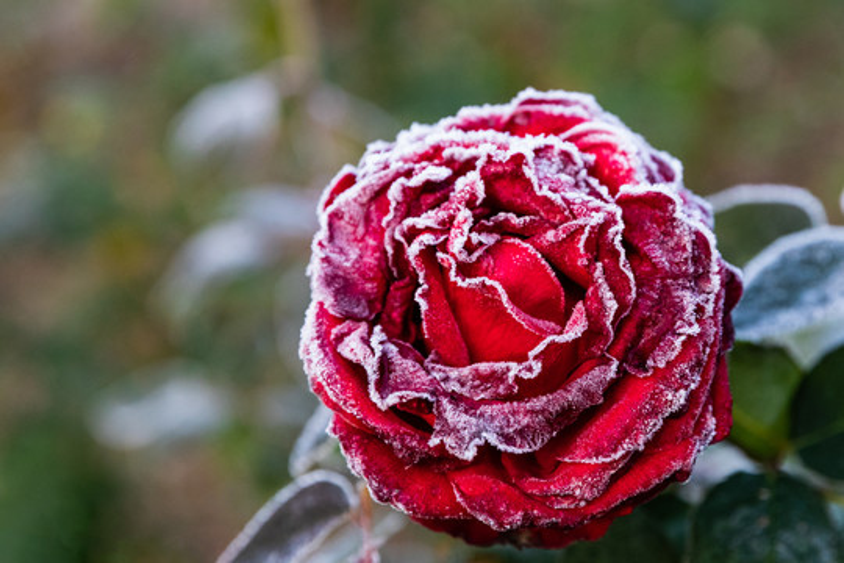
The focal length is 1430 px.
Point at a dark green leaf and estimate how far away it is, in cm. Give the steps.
Location: (761, 218)
Endpoints: (716, 230), (819, 202)
Apparent size = sqrt((819 - 716)^2 + (230 - 202)^2) = 107 px
Actual size ≈ 2.0 cm
Depth = focal length * actual size / apparent size = 1430 * 2.0 / 107 = 26.7 cm
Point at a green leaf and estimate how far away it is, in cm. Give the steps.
Location: (761, 399)
Endpoints: (760, 346), (763, 459)
Apparent size = sqrt((763 - 760)^2 + (459 - 346)^2) = 113 px
Actual size ≈ 2.0 cm
Depth = focal length * actual size / apparent size = 1430 * 2.0 / 113 = 25.3 cm
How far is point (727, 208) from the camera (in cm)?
26.5
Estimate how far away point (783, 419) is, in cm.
25.7
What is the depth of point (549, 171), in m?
0.21
